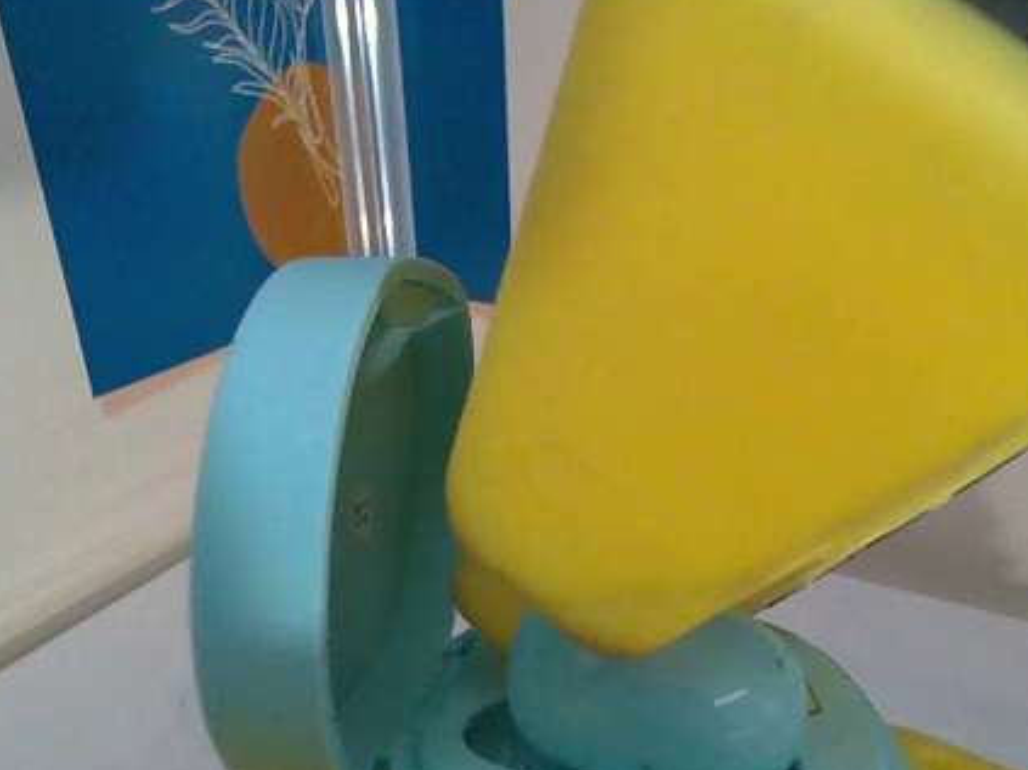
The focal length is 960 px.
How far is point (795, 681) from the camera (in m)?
0.065
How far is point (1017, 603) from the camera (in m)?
0.699
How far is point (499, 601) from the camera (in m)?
0.068
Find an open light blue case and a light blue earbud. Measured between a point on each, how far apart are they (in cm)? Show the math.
Open light blue case: at (319, 555), depth: about 5.2 cm
Light blue earbud: at (662, 715), depth: about 6.1 cm
Difference across the image: about 2.2 cm
Depth difference = 6.1 - 5.2 = 0.9 cm
Total distance = sqrt(difference across the image^2 + depth difference^2) = sqrt(2.2^2 + 0.9^2) = 2.4 cm
